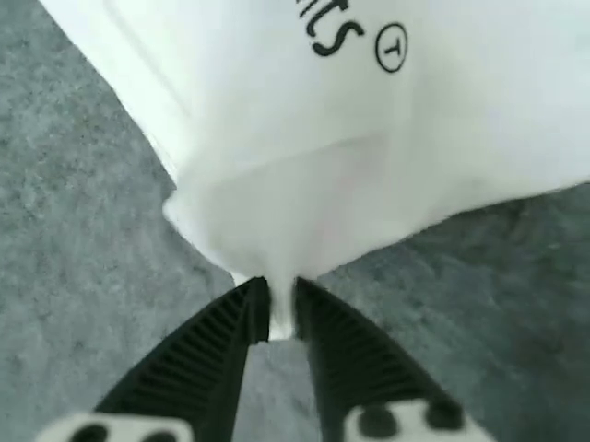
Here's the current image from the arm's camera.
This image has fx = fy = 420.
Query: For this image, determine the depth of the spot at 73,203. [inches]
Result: 6.3 inches.
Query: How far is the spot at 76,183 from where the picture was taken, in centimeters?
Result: 15.9 centimeters.
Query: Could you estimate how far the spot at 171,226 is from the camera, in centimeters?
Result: 15.9 centimeters.
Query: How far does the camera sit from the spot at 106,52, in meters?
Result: 0.143 meters.
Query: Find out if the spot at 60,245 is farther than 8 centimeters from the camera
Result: Yes.
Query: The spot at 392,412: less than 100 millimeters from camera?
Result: Yes.
